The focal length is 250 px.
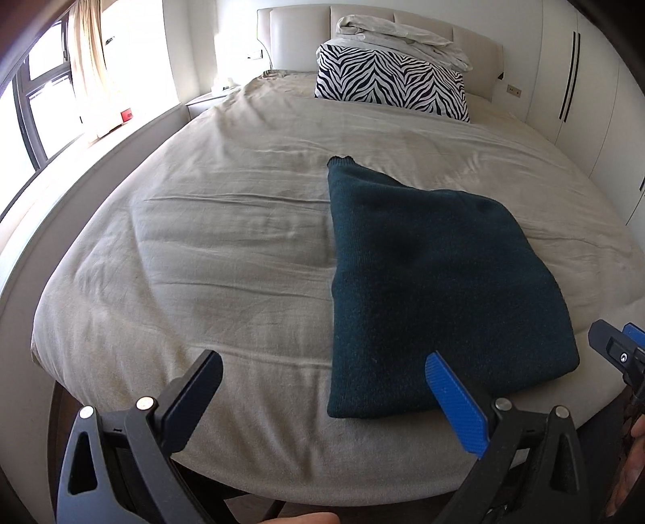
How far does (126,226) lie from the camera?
29.1 cm

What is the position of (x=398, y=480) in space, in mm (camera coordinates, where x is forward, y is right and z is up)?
(125, 54, -144)

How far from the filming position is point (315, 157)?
38.2cm

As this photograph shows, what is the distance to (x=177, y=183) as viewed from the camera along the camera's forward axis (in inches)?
13.76

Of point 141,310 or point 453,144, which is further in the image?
point 453,144

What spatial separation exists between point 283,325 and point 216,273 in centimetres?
9.2

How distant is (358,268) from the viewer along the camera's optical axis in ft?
0.537

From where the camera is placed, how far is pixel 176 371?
172mm

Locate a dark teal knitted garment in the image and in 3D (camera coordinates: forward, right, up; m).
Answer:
[427, 282], at (0.174, 0.078, -0.004)

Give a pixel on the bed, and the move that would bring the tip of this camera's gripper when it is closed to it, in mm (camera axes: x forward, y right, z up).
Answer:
(226, 250), offset (124, -105, 64)

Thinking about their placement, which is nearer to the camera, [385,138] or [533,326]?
[533,326]

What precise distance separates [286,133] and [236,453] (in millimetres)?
548

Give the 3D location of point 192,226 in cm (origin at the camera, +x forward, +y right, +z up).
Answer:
(28.0, -16.6, 6.5)

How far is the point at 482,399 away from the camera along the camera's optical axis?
0.213 ft

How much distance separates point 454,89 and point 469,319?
1.013 meters

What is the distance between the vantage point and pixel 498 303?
0.549ft

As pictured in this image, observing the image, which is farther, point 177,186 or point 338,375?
point 177,186

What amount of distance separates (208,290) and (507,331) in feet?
0.879

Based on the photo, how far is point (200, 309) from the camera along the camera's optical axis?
0.210 m
